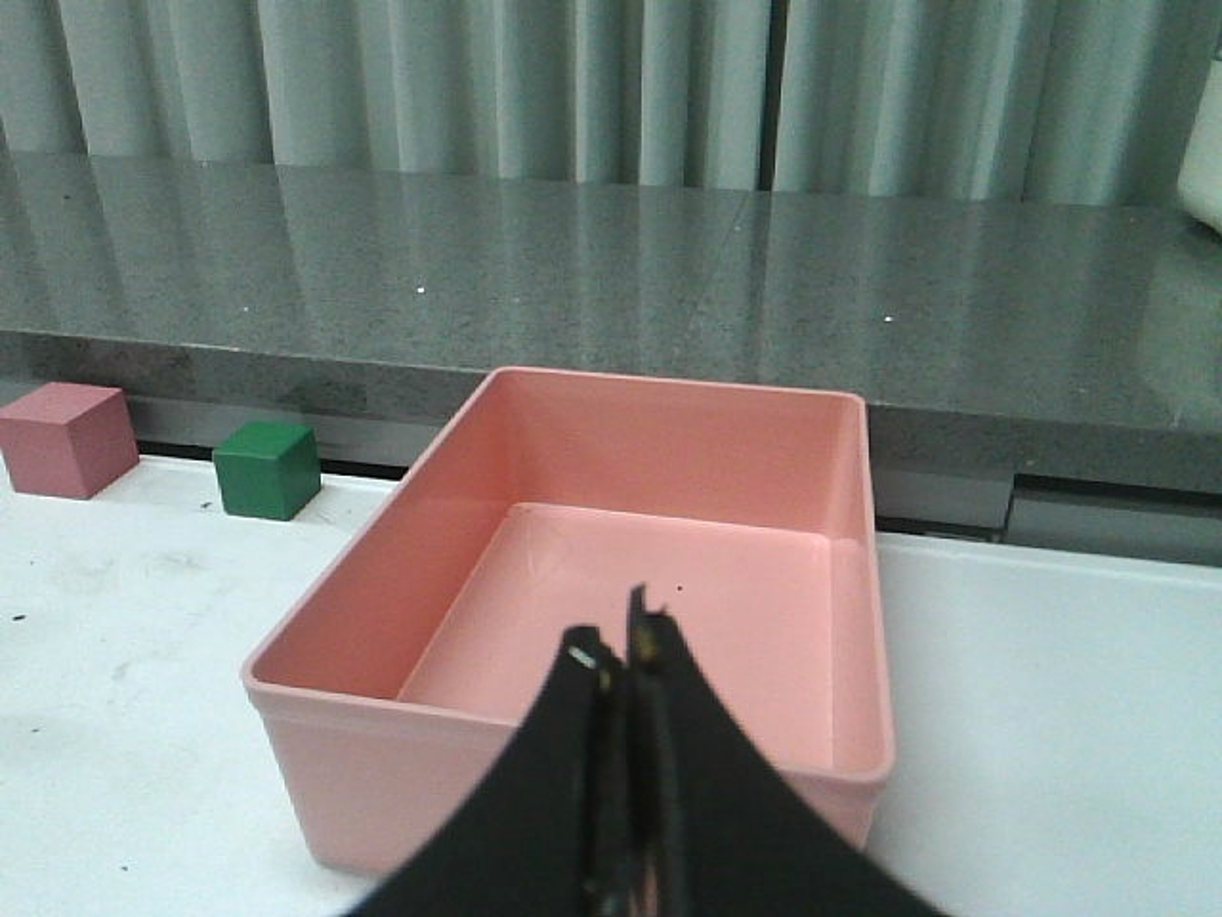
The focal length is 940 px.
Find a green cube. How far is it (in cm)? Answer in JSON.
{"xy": [270, 476], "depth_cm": 62.7}
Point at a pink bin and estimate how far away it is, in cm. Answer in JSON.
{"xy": [569, 488], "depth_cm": 63.8}
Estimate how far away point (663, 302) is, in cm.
77.1
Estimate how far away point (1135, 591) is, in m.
0.57
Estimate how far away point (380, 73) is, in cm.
123.1
